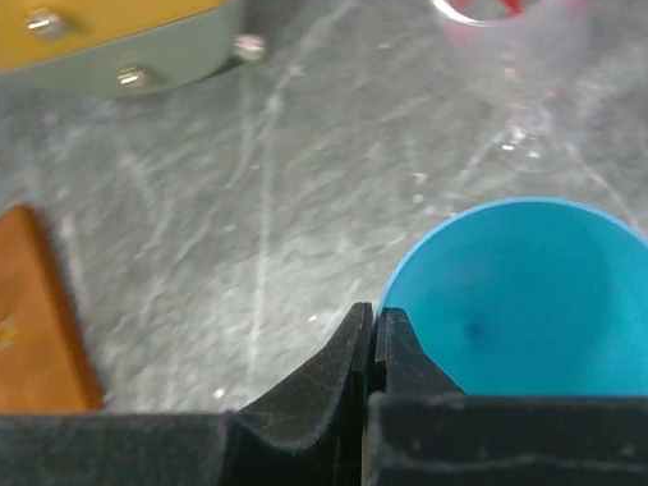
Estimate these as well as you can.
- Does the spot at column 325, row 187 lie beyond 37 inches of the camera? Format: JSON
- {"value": false}
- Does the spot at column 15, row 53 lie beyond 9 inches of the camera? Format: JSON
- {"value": true}
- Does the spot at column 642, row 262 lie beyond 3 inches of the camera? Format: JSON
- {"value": true}
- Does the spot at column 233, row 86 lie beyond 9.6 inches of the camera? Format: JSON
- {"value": true}
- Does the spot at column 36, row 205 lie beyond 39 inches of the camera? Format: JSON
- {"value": false}
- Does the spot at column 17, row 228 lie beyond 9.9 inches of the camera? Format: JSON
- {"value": true}
